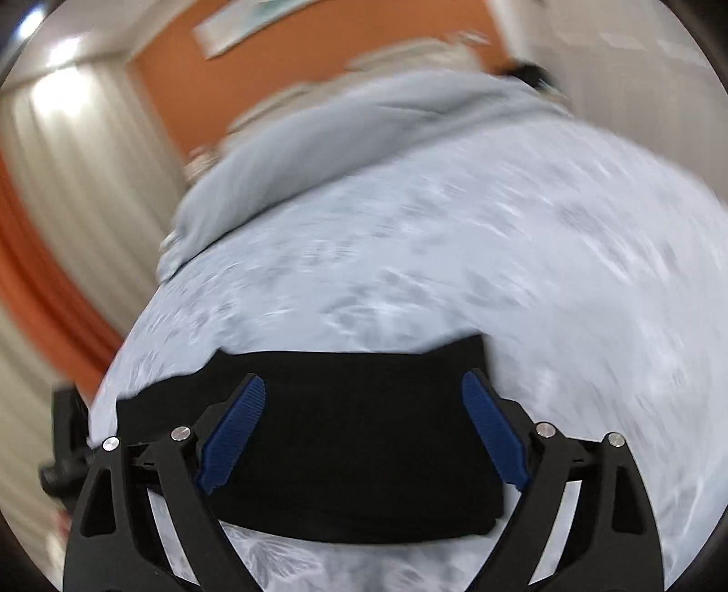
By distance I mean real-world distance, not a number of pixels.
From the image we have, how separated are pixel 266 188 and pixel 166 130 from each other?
195.2 centimetres

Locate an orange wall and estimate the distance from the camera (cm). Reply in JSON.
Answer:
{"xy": [296, 68], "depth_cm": 141.5}

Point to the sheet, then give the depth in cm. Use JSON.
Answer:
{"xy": [501, 251], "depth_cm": 33.5}

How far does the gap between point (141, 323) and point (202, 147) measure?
5.819 ft

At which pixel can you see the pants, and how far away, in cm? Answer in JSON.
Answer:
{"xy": [355, 433], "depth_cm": 23.5}

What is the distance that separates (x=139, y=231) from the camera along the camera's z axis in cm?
141.7

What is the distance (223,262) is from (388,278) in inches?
23.24

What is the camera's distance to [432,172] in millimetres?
611

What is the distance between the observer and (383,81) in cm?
114.1

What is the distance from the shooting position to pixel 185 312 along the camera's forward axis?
0.636m

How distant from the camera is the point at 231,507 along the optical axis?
0.686ft

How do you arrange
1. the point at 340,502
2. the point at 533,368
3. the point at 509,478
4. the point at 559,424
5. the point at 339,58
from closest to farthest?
the point at 509,478, the point at 559,424, the point at 340,502, the point at 533,368, the point at 339,58

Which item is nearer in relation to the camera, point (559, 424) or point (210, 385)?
point (559, 424)

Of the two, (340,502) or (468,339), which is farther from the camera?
(468,339)

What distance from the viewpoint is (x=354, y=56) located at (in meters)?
1.342

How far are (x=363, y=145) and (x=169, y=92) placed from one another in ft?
6.953

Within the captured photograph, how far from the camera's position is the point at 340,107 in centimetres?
75.2

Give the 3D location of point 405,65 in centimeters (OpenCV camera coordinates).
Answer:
(25.4, -136.2, 122.7)

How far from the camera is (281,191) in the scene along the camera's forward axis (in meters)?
0.874

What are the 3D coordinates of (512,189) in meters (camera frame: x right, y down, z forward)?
(0.272, -0.193, 0.430)
